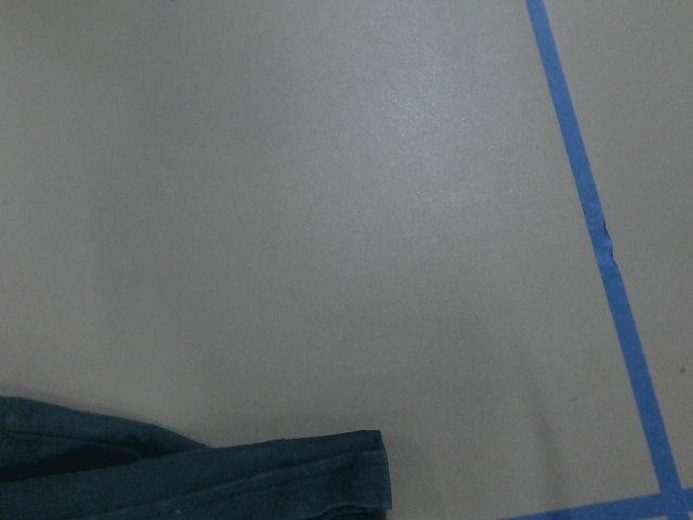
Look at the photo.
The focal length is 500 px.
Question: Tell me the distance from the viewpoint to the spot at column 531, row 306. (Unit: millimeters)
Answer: Approximately 256 mm.

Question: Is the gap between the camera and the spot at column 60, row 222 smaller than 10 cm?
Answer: no

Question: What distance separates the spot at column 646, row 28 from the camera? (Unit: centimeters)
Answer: It's about 28.8 cm away.

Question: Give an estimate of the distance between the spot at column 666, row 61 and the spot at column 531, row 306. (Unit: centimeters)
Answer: About 16.4 cm apart.

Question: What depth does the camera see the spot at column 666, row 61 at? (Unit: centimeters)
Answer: About 28.3 cm.

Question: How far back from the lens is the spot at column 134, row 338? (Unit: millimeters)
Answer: Close to 264 mm.

